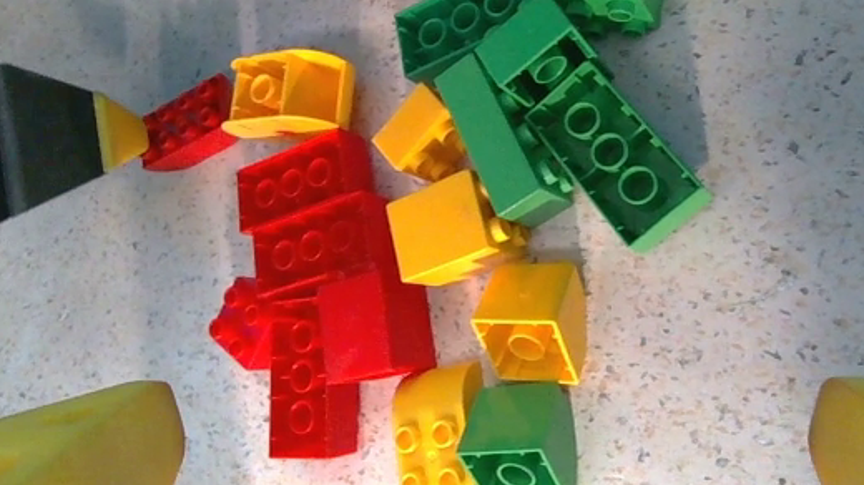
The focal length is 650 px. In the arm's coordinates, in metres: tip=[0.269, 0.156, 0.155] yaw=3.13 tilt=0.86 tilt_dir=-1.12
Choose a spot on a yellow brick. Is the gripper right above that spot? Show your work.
Yellow brick: at (532, 321)
Spot straight below the gripper: (691, 383)
Offset right in the picture ~ -0.043 m
Offset up in the picture ~ 0.021 m
Picture right, in the arm's axes = (cos(yaw), sin(yaw)) = (cos(3.13), sin(3.13)) = (-1.000, 0.012)
Picture up, in the arm's axes = (-sin(yaw), cos(yaw)) = (-0.012, -1.000)
Move = offset right * picture right + offset up * picture up = -0.043 * (-1.000, 0.012) + 0.021 * (-0.012, -1.000) = (0.043, -0.022) m
Target = tip + move = (0.269, 0.156) + (0.043, -0.022) = (0.312, 0.134) m
Length of the move = sqrt(0.043**2 + (-0.022)**2) = 0.048 m
Lined up (within 0.02 m)? 0.048 >= 0.02, so no
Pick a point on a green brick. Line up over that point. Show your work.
Green brick: at (524, 445)
Spot straight below the gripper: (691, 383)
Offset right in the picture ~ -0.049 m
Offset up in the picture ~ -0.019 m
Picture right, in the arm's axes = (cos(yaw), sin(yaw)) = (cos(3.13), sin(3.13)) = (-1.000, 0.012)
Picture up, in the arm's axes = (-sin(yaw), cos(yaw)) = (-0.012, -1.000)
Move = offset right * picture right + offset up * picture up = -0.049 * (-1.000, 0.012) + (-0.019) * (-0.012, -1.000) = (0.049, 0.018) m
Target = tip + move = (0.269, 0.156) + (0.049, 0.018) = (0.318, 0.174) m
Length of the move = sqrt(0.049**2 + 0.018**2) = 0.052 m
Already lined up (within 0.02 m)? 0.052 >= 0.02, so no
